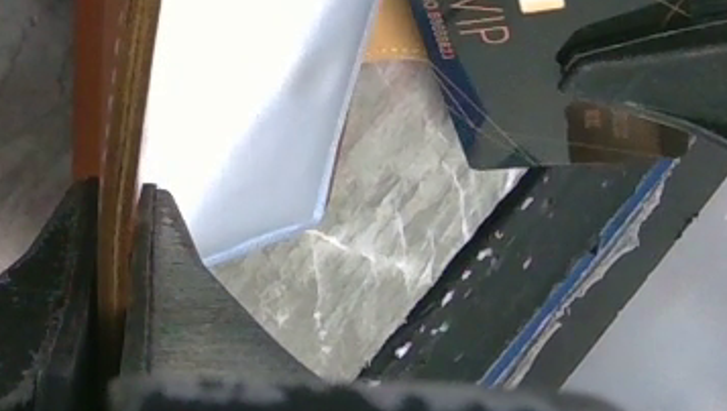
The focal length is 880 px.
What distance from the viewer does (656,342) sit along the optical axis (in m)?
0.459

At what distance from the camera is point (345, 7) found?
0.581ft

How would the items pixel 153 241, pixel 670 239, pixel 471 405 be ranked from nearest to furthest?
1. pixel 471 405
2. pixel 153 241
3. pixel 670 239

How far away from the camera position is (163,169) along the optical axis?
0.571 feet

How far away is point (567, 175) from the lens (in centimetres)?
32.6

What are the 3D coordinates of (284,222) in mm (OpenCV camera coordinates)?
(-19, 4, 207)

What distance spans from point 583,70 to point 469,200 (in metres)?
0.095

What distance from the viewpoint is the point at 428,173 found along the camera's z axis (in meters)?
0.270

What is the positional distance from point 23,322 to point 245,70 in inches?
3.86

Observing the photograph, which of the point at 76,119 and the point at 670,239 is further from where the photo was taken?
the point at 670,239

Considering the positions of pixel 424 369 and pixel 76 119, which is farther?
pixel 424 369

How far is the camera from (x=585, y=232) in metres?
0.354

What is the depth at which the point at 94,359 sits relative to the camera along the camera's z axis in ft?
0.270

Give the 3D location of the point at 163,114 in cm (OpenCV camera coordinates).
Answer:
(-3.8, -1.7, 16.7)

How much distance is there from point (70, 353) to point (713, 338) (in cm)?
48.7

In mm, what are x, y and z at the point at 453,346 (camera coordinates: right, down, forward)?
(29, 49, 330)

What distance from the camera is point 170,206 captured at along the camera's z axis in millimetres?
129

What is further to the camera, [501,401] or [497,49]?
[497,49]

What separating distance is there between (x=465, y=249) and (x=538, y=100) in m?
0.097

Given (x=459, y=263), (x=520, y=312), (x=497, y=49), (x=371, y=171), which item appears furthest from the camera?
(x=520, y=312)

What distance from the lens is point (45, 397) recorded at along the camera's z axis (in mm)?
61

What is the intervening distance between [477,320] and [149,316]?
0.828 ft
